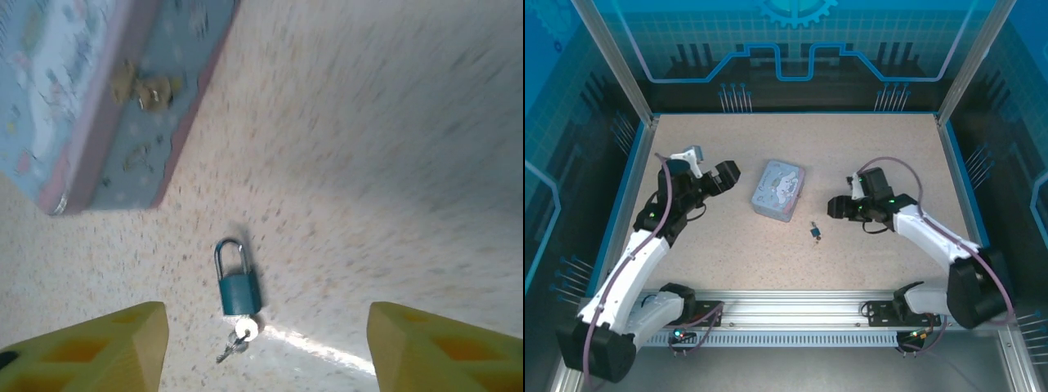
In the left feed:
(1) The key seen at column 243, row 331 - up or down from the tool axis in the wrist image? Tell me briefly.
Solution: Down, in the image.
(2) Approach-axis distance from fingertips to the padlock seen at column 238, row 291, please. Tell me briefly.
Solution: 0.080 metres ahead.
(3) Based on this wrist cam shot, is the padlock seen at column 238, row 291 left of where the TCP is now? Answer yes or no.
Solution: Yes.
(4) Along the approach vector, what's the offset from the TCP to the key seen at column 243, row 331? Tell me briefly.
Solution: Approximately 0.076 metres.
